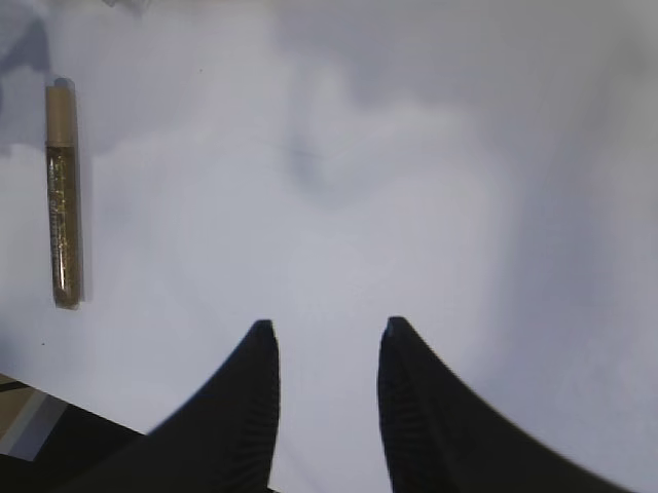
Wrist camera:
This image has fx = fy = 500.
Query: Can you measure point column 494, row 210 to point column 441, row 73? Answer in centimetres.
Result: 7.6 cm
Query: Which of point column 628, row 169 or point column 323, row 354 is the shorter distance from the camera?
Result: Point column 628, row 169
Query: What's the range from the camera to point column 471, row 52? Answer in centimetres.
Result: 25.3 cm
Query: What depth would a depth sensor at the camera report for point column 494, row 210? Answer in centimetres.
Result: 26.9 cm
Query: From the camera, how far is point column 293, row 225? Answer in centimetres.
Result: 28.5 cm
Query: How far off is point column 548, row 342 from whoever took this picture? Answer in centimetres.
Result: 28.2 cm
